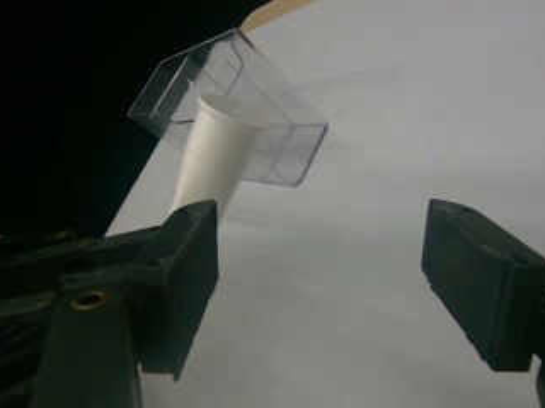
What is the distance between the camera and the point at <210, 388>, in cm? No need to be exact. Answer in JSON.
=> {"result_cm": 24}
quick q: the point at <215, 315> farther from cam than the point at <401, 128>? Answer in JSON.
=> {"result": true}
Depth-wise, which is further back, the point at <504, 344> or the point at <395, 359>? Answer in JSON.
=> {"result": "point at <395, 359>"}
Which one is more distant from the lens: the point at <392, 157> or the point at <395, 67>? Answer in JSON.
=> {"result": "point at <395, 67>"}
